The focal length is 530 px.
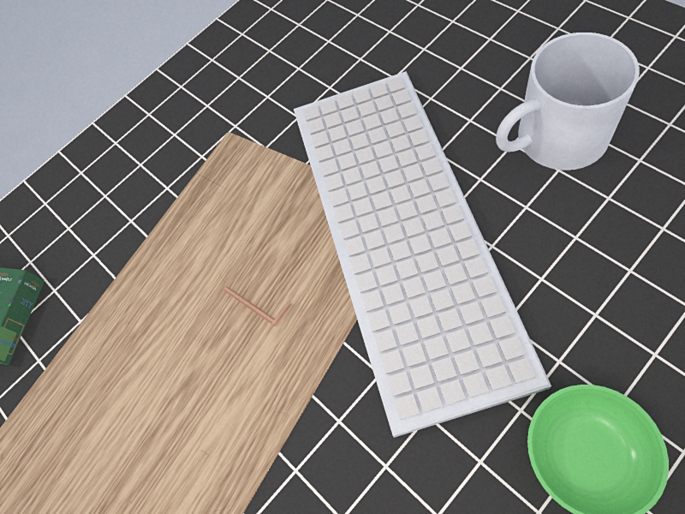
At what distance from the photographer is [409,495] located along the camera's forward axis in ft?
1.340

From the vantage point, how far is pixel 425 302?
1.495ft

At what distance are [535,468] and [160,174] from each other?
1.538 feet

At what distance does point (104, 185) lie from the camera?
1.960 ft

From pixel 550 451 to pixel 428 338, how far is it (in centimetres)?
12.4

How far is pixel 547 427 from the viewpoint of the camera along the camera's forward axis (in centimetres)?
40.4

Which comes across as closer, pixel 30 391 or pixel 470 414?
pixel 470 414

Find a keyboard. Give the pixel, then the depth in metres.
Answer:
(414, 259), 0.478 metres

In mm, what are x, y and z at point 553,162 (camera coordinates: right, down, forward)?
(200, -90, 502)

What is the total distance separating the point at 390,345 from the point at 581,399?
0.151m

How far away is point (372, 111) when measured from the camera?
0.556m

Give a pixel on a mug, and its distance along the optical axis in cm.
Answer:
(577, 82), 51.3 cm

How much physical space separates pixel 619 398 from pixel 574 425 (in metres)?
0.039

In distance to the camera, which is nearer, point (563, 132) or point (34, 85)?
point (563, 132)

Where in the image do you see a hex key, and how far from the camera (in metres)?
[258,309], 0.492 metres

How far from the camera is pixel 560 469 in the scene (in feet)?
1.297

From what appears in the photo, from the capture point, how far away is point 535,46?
579 millimetres

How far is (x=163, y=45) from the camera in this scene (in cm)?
193.4

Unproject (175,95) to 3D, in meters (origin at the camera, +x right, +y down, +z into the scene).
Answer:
(-0.202, -0.195, 0.640)

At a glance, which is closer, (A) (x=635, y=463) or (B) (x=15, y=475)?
(A) (x=635, y=463)

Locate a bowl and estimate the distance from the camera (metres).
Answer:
(598, 451), 0.396 metres
